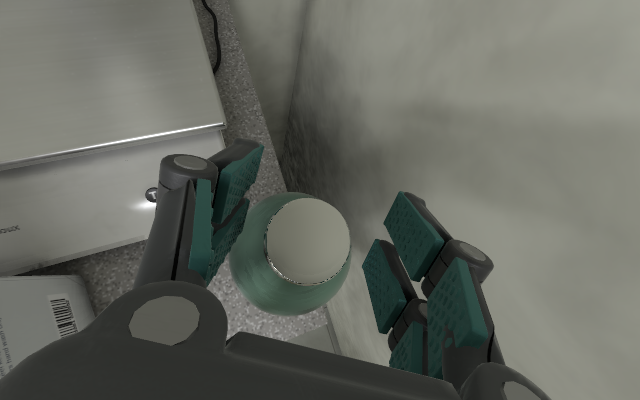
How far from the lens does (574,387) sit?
0.766 ft

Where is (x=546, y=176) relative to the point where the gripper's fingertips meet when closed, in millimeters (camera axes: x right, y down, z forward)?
(179, -30, 81)

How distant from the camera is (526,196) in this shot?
0.229 meters

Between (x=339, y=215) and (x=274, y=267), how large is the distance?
39 millimetres

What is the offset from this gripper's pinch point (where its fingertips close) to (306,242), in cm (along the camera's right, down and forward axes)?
(-0.5, 0.8, -0.4)

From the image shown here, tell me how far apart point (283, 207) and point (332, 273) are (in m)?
0.038

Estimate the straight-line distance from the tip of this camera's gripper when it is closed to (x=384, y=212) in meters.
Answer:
0.364

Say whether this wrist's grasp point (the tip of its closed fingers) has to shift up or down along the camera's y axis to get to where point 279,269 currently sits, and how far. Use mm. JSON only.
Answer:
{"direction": "down", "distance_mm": 19}

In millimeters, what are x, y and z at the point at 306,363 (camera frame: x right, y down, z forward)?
(-2, 24, 40)

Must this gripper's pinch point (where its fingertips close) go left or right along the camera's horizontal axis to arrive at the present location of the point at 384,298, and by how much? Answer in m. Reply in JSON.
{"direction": "right", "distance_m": 0.030}

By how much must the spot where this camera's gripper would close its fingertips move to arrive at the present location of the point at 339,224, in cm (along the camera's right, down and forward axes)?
(1.1, 0.0, 0.1)

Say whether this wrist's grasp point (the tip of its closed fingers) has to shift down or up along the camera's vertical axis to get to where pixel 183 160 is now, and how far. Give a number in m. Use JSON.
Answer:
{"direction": "up", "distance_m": 0.023}

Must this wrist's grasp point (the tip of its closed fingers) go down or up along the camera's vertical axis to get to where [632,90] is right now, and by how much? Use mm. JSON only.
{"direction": "up", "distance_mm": 75}

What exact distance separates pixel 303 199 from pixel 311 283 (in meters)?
0.039

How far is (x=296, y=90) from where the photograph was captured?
77.9cm

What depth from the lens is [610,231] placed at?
0.596ft

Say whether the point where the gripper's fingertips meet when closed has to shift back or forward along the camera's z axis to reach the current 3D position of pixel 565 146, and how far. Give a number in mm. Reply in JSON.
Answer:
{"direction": "forward", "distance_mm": 64}

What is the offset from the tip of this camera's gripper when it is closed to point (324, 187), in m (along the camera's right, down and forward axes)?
(0.014, -0.048, 0.643)

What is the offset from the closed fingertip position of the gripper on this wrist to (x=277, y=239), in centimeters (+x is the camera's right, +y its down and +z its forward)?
(-1.8, 0.6, -0.7)

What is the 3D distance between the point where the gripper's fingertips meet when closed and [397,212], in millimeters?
39
